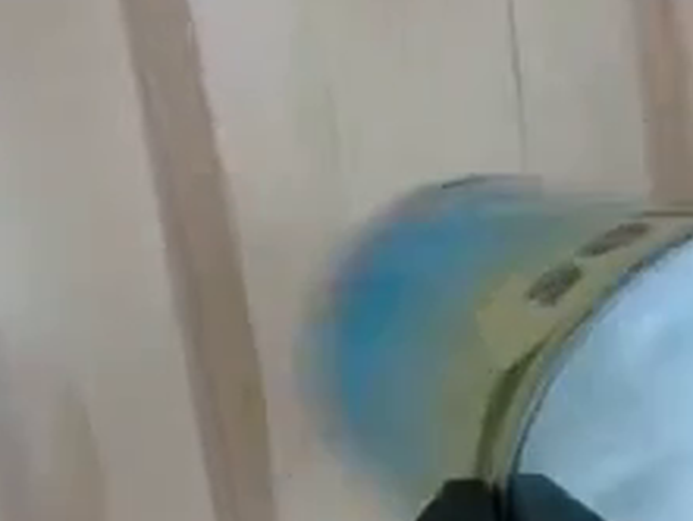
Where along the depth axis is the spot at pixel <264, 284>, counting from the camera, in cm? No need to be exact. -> Looking through the camera, the spot at pixel <264, 284> is about 23 centimetres away.
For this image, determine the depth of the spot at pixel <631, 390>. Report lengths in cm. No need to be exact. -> The spot at pixel <631, 390> is at a depth of 13 centimetres.
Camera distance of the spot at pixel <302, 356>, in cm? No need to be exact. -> The distance from the camera to the spot at pixel <302, 356> is 23 centimetres.
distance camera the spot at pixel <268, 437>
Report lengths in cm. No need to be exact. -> The picture puts the spot at pixel <268, 437> at a depth of 23 centimetres.
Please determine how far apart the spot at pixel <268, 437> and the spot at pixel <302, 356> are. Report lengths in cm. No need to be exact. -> Measured point to point, the spot at pixel <268, 437> and the spot at pixel <302, 356> are 2 centimetres apart.
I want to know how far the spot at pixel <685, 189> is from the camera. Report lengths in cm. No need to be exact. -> In camera coordinates, the spot at pixel <685, 189> has a depth of 24 centimetres.
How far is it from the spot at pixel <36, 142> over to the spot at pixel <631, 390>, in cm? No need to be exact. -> The distance separating the spot at pixel <36, 142> and the spot at pixel <631, 390> is roughly 15 centimetres.
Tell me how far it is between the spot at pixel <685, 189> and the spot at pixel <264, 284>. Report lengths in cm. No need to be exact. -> The distance from the spot at pixel <685, 189> to the spot at pixel <264, 284> is 10 centimetres.
